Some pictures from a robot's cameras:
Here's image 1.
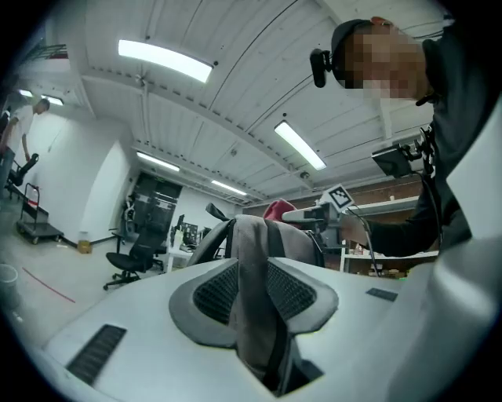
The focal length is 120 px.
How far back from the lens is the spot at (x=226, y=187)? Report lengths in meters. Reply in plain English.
Its depth is about 3.78 meters.
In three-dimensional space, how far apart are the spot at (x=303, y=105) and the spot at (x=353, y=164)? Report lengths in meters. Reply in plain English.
approx 1.83 meters
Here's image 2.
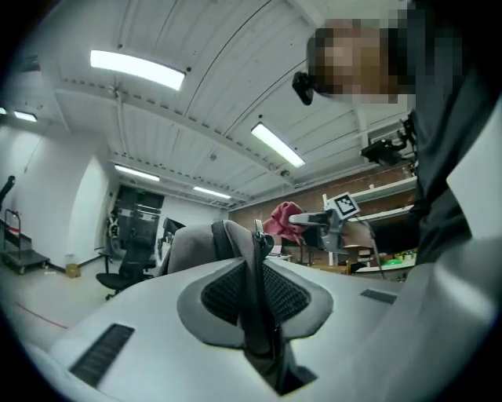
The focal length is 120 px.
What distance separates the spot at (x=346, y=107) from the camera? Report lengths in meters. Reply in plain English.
1.24 meters from the camera.
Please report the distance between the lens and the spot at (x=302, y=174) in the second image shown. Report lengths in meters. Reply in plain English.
Roughly 3.23 meters from the viewpoint.
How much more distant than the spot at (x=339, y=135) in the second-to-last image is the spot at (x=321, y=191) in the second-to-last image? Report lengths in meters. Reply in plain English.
I'd say 1.43 meters.
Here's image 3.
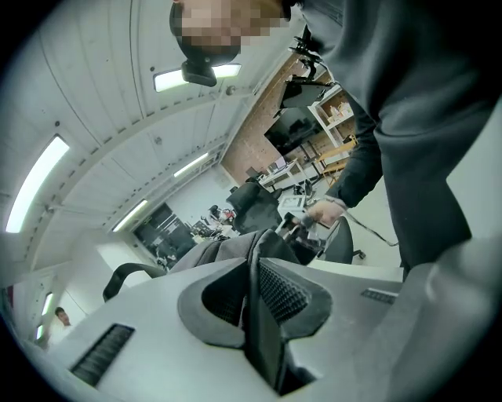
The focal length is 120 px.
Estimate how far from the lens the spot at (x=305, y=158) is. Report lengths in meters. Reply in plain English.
Estimated at 2.48 meters.
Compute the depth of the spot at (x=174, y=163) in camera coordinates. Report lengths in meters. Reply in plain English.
3.21 meters or so.
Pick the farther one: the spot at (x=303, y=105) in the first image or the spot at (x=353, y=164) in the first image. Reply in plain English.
The spot at (x=353, y=164) in the first image, I'd say.
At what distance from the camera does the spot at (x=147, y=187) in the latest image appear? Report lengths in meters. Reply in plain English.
About 2.76 meters.
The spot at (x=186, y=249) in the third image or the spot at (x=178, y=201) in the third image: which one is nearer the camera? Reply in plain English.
Closer: the spot at (x=186, y=249) in the third image
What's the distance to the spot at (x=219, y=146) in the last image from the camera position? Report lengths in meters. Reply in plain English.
It's about 4.26 meters away.
